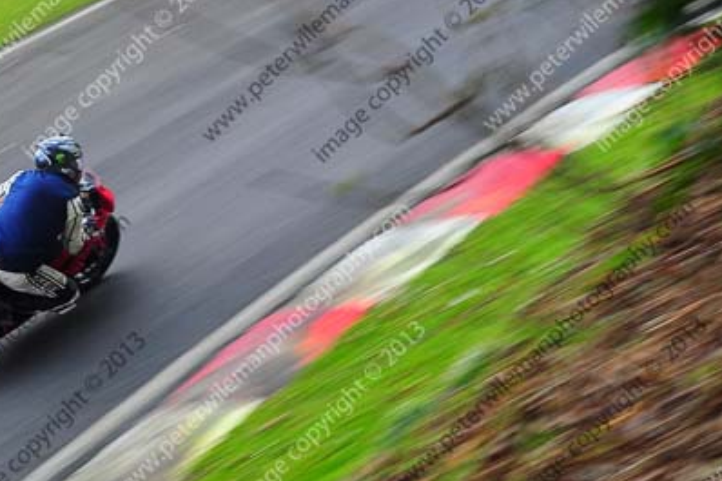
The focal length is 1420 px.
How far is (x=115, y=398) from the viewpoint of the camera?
29.8ft

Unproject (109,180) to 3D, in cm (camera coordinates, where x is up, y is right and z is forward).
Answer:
(51, -216, 1206)

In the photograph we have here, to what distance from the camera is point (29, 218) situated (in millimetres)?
9763

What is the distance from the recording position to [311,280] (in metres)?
9.66

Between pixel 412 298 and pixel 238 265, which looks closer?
pixel 412 298

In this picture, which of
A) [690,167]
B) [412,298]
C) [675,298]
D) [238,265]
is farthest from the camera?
[238,265]

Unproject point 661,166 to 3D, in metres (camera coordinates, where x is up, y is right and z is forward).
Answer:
(0.30, 1.19, 5.75)

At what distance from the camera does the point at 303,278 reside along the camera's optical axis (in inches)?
383

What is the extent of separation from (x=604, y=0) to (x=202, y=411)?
14.9ft

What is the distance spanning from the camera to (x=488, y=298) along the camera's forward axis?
300 inches

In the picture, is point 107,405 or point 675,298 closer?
point 675,298

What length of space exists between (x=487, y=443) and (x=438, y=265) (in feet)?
10.1

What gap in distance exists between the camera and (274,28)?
4.67m

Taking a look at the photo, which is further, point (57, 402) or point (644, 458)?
point (57, 402)

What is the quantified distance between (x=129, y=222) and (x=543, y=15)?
6618mm

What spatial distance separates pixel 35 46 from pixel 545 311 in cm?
1070

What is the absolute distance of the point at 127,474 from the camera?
8101mm

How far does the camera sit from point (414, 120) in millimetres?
12662

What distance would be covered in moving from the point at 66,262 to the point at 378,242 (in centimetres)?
226

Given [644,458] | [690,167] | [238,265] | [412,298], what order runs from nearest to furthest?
[690,167], [644,458], [412,298], [238,265]

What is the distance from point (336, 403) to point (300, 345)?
127 centimetres

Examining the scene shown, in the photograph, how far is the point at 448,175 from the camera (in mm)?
10137

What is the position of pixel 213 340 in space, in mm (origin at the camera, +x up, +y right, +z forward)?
(-663, -983, 9398)
